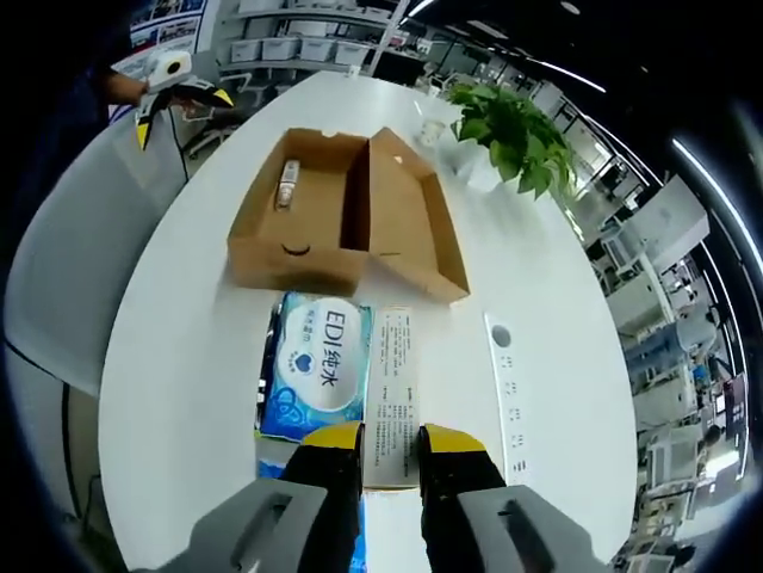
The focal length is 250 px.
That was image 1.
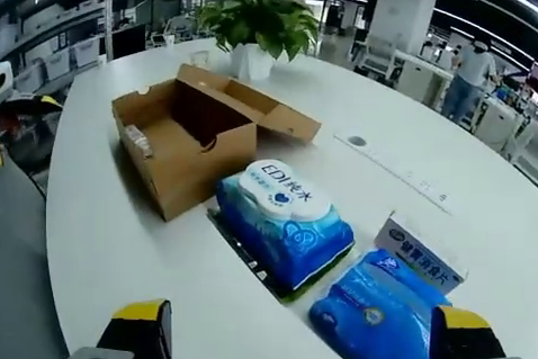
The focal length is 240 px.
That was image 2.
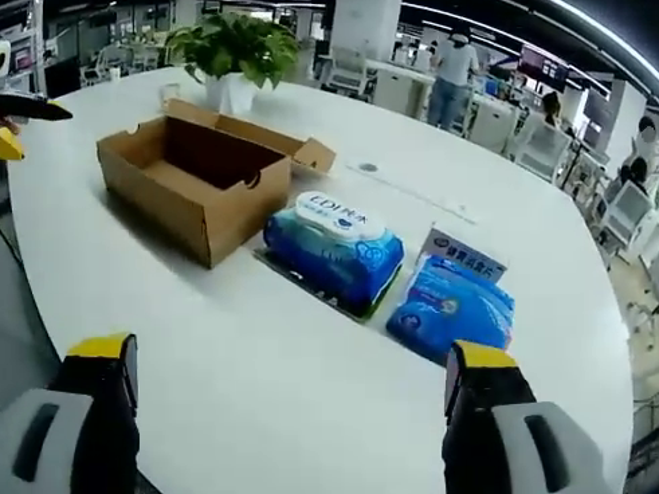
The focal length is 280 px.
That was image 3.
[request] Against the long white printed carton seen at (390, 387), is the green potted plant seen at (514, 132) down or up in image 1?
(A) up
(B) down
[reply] A
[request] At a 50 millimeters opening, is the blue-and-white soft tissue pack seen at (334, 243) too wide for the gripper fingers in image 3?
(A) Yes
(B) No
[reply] A
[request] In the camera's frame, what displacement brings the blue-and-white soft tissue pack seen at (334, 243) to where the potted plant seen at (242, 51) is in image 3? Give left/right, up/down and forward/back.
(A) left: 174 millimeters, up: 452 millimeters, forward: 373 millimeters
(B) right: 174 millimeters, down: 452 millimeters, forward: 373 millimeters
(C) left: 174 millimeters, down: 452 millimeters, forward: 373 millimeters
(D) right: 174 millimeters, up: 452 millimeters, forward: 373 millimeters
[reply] A
